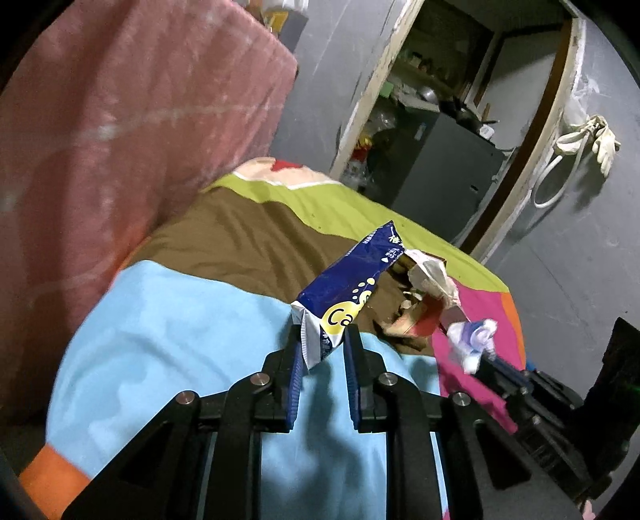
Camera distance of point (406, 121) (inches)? Maybe 47.6 inches.
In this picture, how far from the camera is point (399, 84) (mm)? I'd say 1461 millimetres.
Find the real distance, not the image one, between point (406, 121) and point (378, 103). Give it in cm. Close to 46.7 centimetres.
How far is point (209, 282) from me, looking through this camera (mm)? The depth is 160 millimetres.
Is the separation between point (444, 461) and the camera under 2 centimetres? No
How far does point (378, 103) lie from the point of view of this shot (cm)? Roughly 149.8 centimetres.
